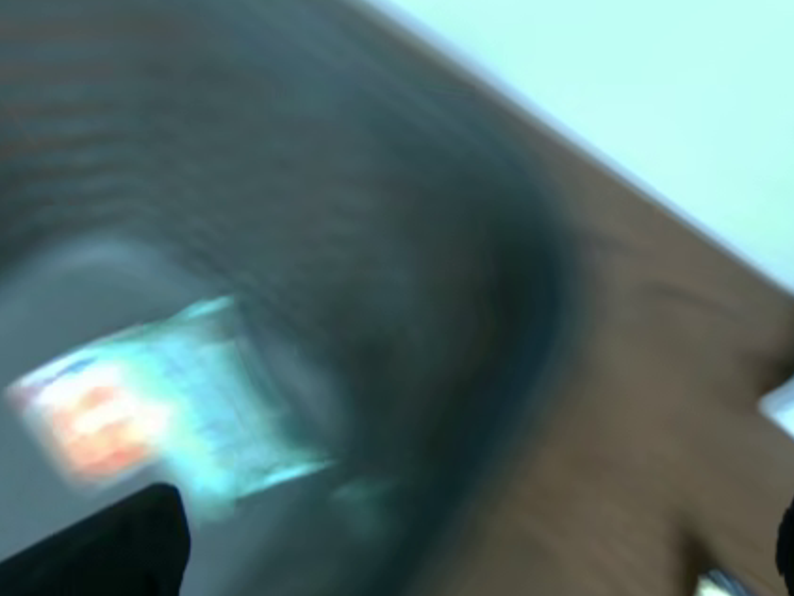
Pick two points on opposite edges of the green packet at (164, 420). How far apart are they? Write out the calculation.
Actual size ≈ 12.9 cm
Edge pixels: (120, 332), (213, 519)
Size in the image = √((213 − 120)² + (519 − 332)²) = 209 px
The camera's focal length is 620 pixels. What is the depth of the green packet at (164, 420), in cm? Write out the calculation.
Depth = focal length × actual size ÷ size in the image = 620 × 12.9 ÷ 209 = 38.3 cm
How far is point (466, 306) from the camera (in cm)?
48.8
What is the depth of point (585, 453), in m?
0.47
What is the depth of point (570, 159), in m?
0.58
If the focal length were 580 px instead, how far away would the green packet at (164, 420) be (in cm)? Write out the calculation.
Depth = focal length × actual size ÷ size in the image = 580 × 12.9 ÷ 209 = 35.8 cm
